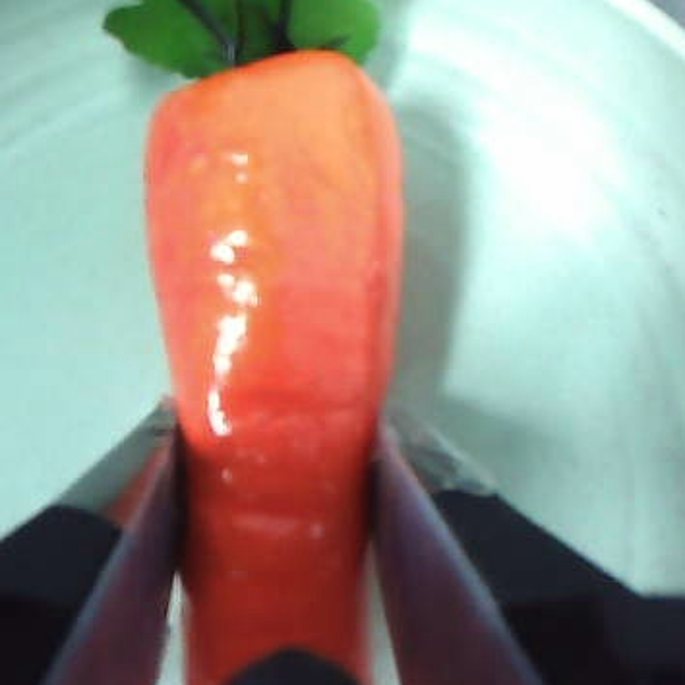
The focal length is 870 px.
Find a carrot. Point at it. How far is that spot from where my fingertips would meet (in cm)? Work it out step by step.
Where the fingertips would meet: at (277, 426), depth ≈ 13.4 cm
Carrot: at (273, 155), depth ≈ 12.1 cm
Forward = object depth - fingertip depth = 12.1 - 13.4 = -1.3 cm
Right of the fingertips ≈ -0.1 cm
Down from the fingertips ≈ -4.0 cm
Total distance = √(forward² + right² + down²) = √((-1.3)² + (-0.1)² + (-4.0)²) = 4.2 cm
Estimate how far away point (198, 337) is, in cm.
11.9
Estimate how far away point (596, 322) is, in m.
0.143
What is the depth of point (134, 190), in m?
0.170
